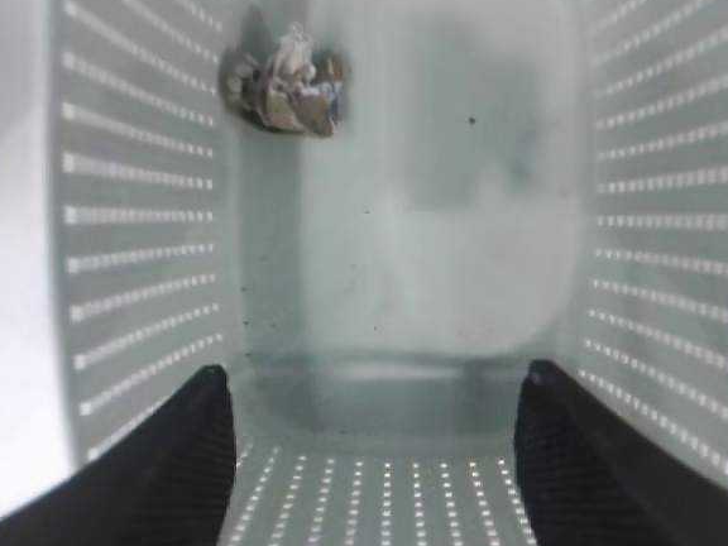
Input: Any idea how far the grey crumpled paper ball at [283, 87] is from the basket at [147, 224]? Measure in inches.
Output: 2.5in
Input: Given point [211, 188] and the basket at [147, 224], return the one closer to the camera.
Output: the basket at [147, 224]
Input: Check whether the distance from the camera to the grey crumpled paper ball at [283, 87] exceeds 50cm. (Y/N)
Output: N
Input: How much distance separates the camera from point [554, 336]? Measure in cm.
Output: 22.1cm
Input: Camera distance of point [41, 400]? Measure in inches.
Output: 9.3in
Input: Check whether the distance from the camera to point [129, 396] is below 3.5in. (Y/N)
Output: N
